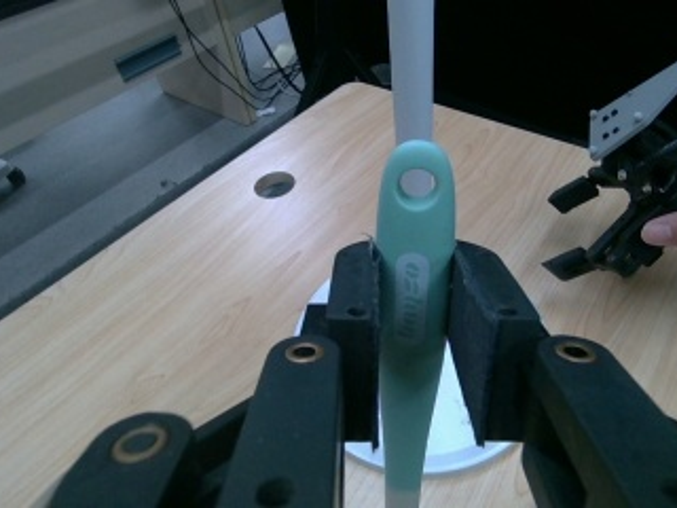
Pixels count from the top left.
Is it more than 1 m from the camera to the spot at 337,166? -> No
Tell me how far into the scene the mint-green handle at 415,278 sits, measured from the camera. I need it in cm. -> The camera is 9.7 cm from the mint-green handle at 415,278.
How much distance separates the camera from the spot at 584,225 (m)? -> The depth is 0.446 m.
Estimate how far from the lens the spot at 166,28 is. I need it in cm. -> Depth: 140.7 cm.
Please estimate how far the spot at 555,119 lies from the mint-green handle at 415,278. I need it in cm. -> The distance is about 149.1 cm.
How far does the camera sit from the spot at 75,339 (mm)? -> 431 mm, roughly.
